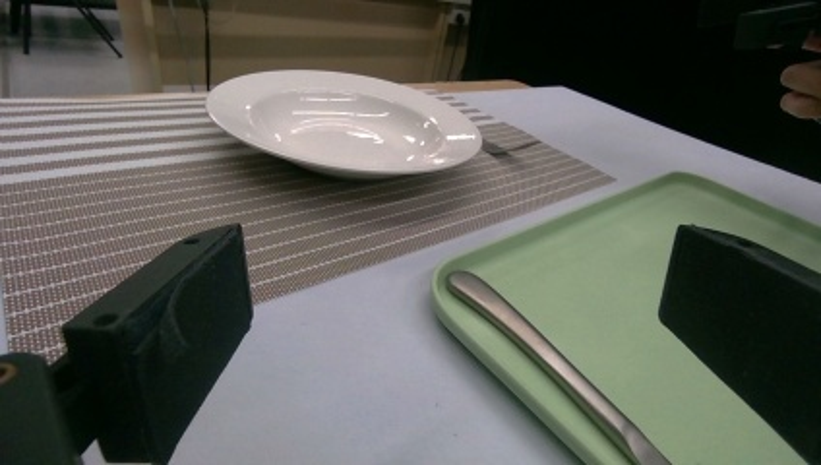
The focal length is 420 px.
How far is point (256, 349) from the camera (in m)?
0.178
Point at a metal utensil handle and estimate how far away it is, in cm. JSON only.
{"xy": [469, 287], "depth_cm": 22.2}
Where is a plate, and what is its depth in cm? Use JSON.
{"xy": [361, 128], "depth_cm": 38.6}
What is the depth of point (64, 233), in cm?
21.4
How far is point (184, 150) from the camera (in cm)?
30.8
